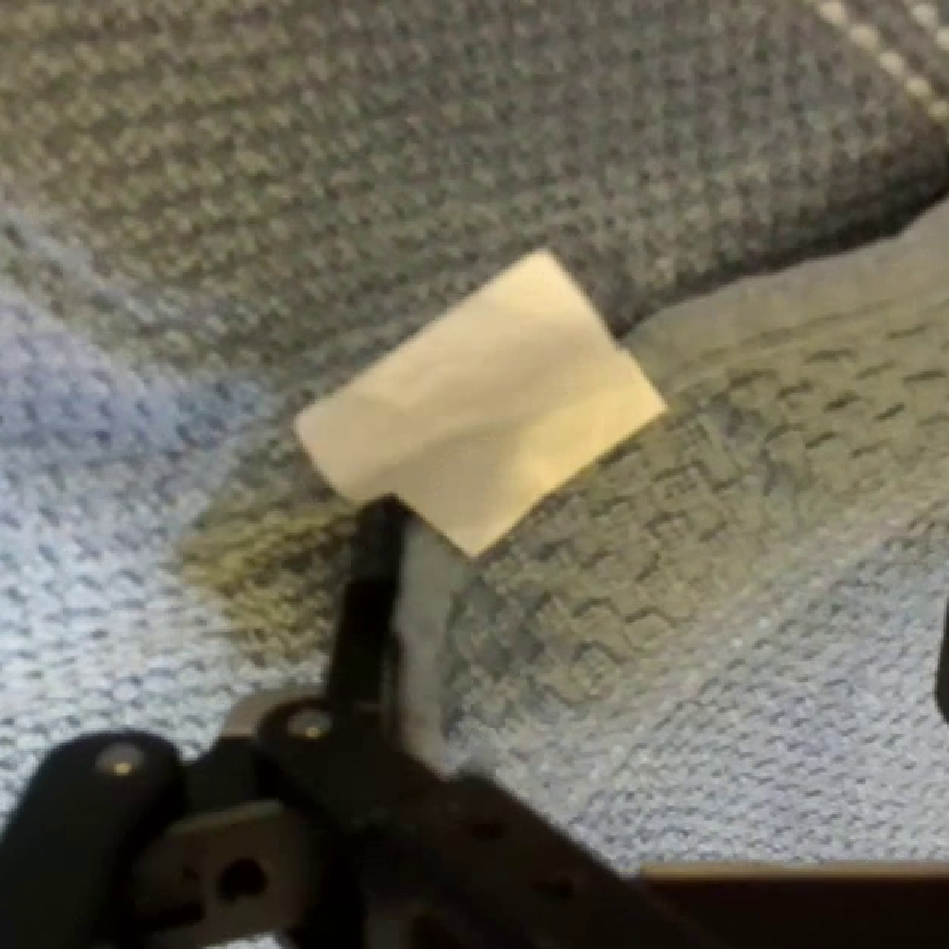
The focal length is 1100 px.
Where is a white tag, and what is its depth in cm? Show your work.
Pixel: (479, 406)
Opposite edges: (358, 505), (609, 331)
Size in the image = sqrt((609 - 358)^2 + (505 - 331)^2) = 305 px
True size: about 4.0 cm
Distance = focal length * true size / size in the image = 1100 * 4.0 / 305 = 14.4 cm
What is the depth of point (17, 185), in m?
0.13
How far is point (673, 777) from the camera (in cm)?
19.7
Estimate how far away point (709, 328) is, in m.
0.15
